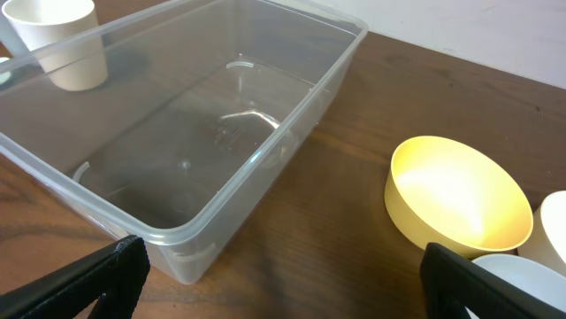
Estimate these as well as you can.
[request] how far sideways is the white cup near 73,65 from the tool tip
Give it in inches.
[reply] Left by 6.8 inches
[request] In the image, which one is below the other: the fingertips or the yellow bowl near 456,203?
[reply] The fingertips
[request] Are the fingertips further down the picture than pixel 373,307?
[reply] No
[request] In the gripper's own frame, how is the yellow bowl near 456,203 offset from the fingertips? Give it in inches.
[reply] Right by 7.1 inches, down by 3.6 inches and forward by 6.9 inches
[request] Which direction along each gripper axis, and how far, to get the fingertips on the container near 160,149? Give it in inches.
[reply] Left by 4.9 inches, down by 1.6 inches and forward by 7.7 inches
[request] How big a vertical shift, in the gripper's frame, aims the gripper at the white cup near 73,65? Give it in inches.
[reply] Up by 1.7 inches
